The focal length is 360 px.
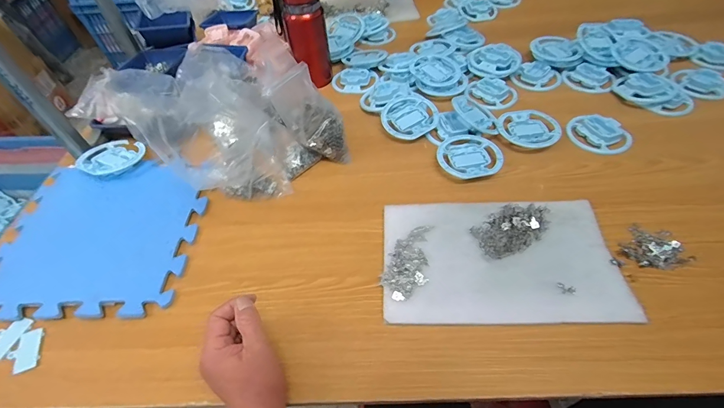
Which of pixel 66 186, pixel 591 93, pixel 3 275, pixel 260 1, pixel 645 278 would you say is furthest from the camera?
pixel 260 1

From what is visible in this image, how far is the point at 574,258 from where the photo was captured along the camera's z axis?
47.6cm

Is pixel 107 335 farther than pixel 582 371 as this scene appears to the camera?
Yes

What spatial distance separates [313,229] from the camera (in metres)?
0.548

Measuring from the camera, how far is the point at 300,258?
51.7 cm

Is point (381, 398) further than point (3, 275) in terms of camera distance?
No

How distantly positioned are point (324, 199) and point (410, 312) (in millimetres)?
234

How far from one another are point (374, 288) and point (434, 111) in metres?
0.379

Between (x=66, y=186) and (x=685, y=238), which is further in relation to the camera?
(x=66, y=186)

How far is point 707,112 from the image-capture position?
658 millimetres

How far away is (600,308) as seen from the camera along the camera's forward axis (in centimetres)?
43.4

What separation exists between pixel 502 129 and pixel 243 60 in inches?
21.78

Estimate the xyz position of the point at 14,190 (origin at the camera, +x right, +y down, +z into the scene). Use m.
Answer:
(-1.521, -0.058, 1.560)

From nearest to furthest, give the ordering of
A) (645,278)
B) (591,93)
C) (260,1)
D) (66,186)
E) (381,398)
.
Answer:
(381,398), (645,278), (66,186), (591,93), (260,1)

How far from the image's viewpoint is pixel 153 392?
417 mm

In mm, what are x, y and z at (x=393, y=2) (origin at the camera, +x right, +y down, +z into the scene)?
(96, -609, 1078)

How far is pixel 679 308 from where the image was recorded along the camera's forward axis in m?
0.439

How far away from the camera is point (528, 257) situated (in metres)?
0.479

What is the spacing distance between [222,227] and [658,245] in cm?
62.7

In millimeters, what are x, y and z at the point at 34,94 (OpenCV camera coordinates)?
(-526, -175, 572)

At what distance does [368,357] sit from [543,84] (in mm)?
649

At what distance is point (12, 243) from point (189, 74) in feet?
1.416

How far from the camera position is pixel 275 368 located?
365 mm
